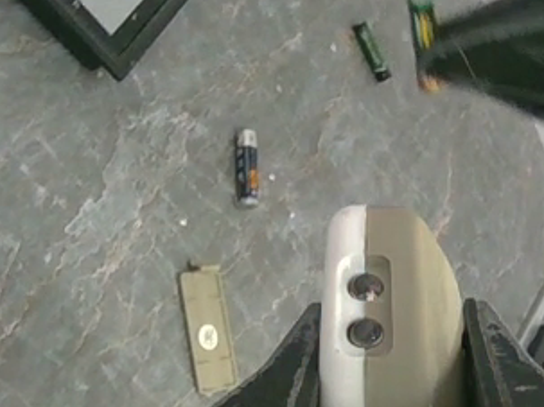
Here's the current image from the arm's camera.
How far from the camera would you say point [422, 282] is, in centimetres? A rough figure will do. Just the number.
11
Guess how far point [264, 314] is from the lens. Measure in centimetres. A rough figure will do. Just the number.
40
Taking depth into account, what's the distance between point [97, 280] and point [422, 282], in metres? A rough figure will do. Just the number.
0.24
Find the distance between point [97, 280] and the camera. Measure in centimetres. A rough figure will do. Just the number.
34
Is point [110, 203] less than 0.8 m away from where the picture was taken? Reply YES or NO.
YES
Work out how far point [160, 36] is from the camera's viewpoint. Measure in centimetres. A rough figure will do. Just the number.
40
